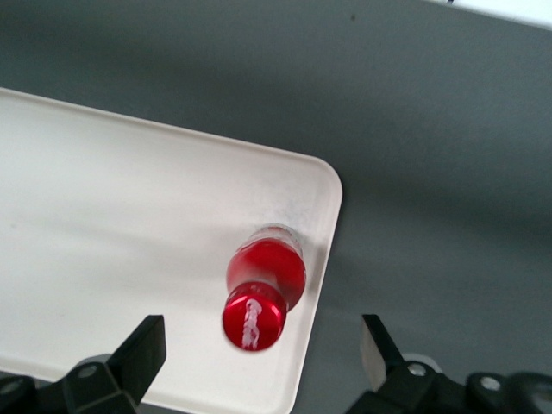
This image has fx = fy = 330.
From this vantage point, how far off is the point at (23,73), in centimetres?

31.9

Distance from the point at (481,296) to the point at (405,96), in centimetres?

21.0

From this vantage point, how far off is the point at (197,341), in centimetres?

32.8

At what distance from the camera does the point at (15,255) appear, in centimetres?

32.6

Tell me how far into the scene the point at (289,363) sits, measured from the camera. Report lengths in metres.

0.328

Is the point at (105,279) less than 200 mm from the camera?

No.

